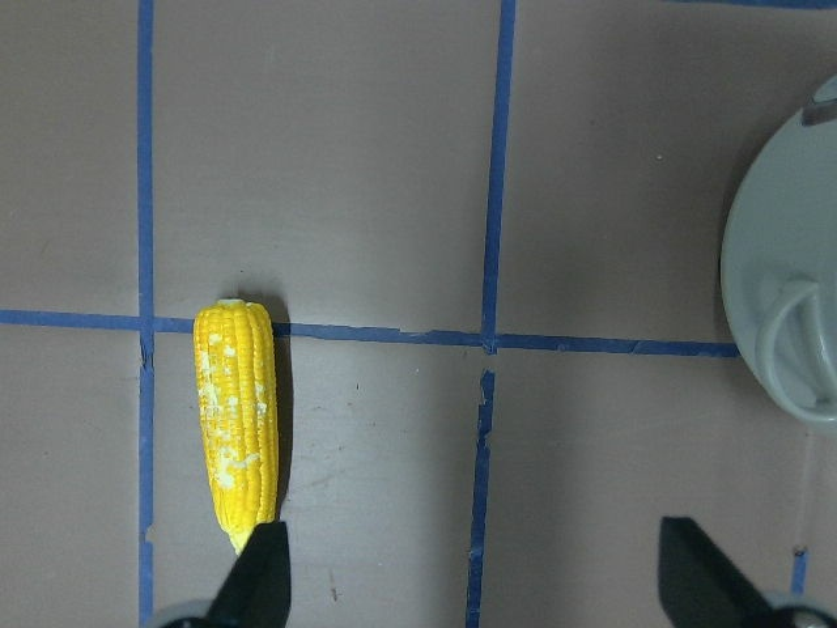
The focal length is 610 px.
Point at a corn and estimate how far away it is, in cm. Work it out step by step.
Position in the image: (233, 336)
Endpoints: (201, 428), (277, 422)
Size in the image = √((277 - 201)² + (428 - 422)²) = 76 px
Real size ≈ 4.7 cm
Depth = focal length · real size / size in the image = 610 · 4.7 / 76 = 37.7 cm
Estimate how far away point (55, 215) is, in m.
0.417
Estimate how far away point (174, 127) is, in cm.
41.0
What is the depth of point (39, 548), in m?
0.442
